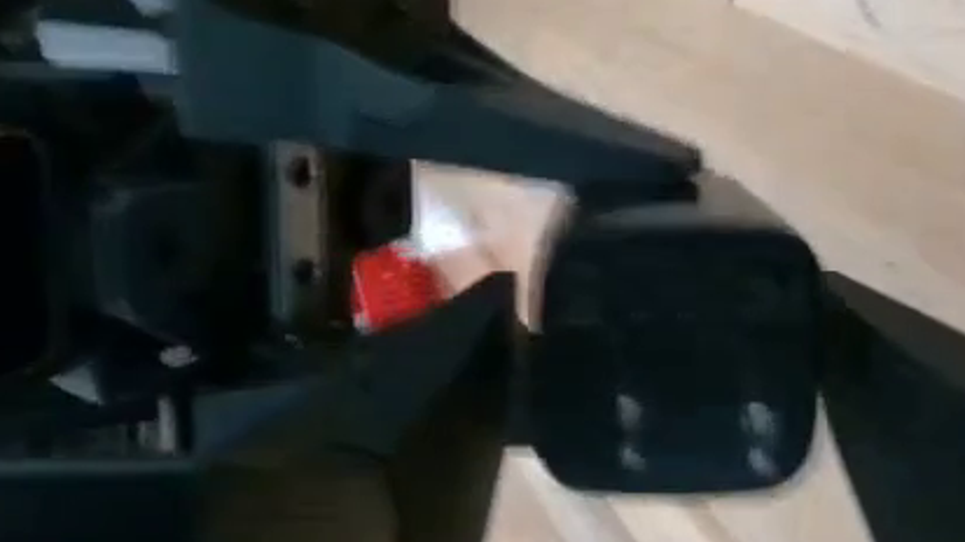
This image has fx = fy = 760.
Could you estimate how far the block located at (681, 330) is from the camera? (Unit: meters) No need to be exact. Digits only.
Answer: 0.09
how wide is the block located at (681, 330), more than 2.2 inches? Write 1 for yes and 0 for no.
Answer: 0
